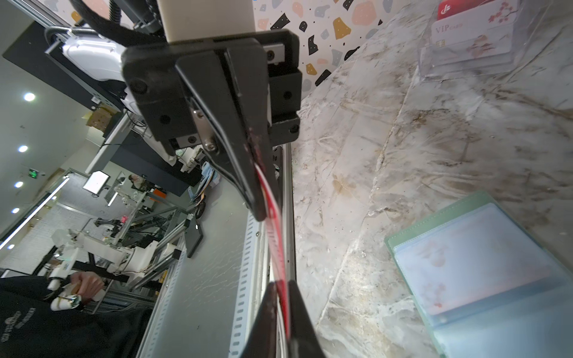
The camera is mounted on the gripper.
If you index the photo as a matrix with rows counted from the top, does the white flowered card @ 471,43 sit in an earlier row than the pinkish card @ 459,266?
Options: yes | no
yes
First claim: the white flowered card @ 471,43 is not nearer the camera than the pinkish card @ 459,266. Second claim: the pinkish card @ 459,266 is not nearer the camera than the white flowered card @ 471,43. Which is accurate, the first claim or the second claim?
Options: the second claim | the first claim
the first claim
If a cord tied at the lens exactly reached the pinkish card @ 459,266, would it be too short for the white flowered card @ 471,43?
Options: yes | no
yes
Which of the gripper's sides, left or right, faces the pinkish card @ 459,266 from the wrist camera's view?
Options: left | right
right
